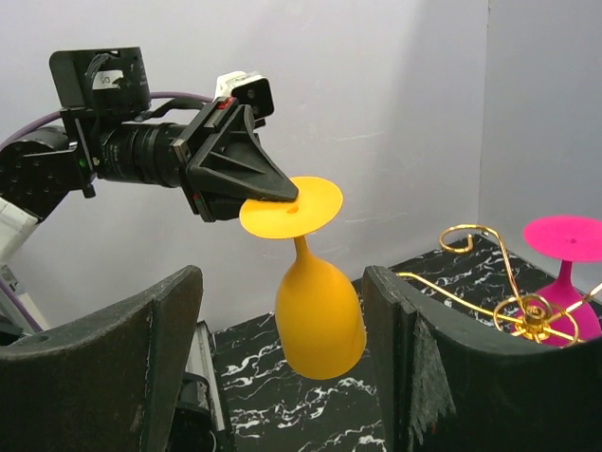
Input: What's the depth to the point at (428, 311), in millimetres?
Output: 92 mm.
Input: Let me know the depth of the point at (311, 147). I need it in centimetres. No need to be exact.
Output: 75 cm.
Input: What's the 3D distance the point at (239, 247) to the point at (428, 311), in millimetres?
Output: 717 mm.
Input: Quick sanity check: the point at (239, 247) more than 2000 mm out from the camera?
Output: No.
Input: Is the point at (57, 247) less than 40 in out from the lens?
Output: Yes.
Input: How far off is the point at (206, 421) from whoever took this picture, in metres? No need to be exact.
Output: 0.49 m.
